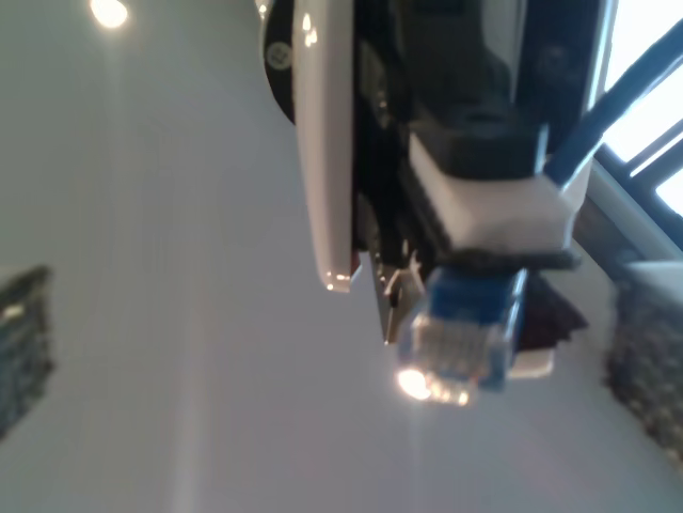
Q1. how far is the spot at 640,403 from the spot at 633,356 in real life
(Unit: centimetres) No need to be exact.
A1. 1 centimetre

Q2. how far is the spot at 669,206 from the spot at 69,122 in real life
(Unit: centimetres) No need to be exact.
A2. 232 centimetres

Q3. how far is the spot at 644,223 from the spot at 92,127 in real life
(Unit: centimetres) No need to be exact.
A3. 225 centimetres

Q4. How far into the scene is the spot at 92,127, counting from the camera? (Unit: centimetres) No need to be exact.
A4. 78 centimetres

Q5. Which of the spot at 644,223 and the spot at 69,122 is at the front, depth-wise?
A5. the spot at 69,122

